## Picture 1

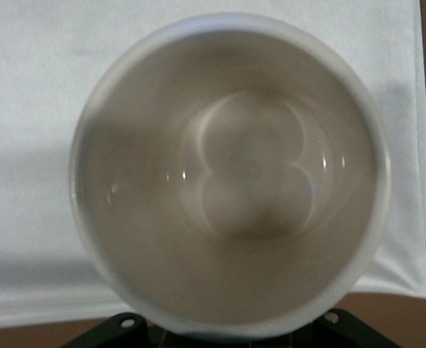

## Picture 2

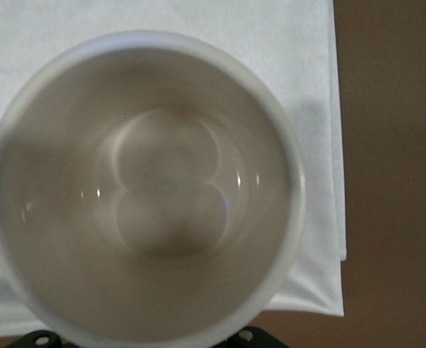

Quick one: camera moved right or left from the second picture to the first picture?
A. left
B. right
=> A.
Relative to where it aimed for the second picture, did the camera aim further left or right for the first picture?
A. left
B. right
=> A.
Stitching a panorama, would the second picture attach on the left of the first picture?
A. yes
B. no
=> B.
